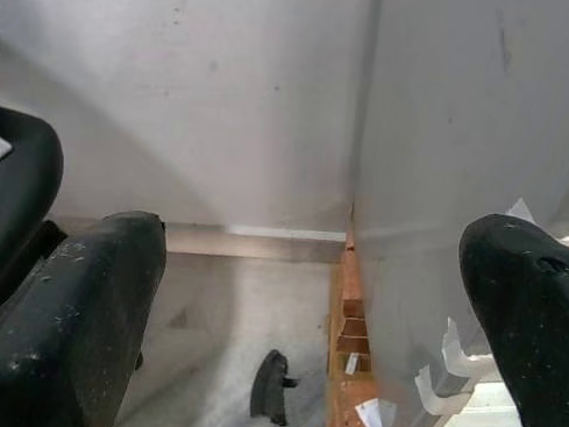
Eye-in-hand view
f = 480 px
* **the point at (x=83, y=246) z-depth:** 7.6 cm.
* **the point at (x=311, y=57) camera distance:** 67.4 cm.
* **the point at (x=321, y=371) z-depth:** 85.8 cm.
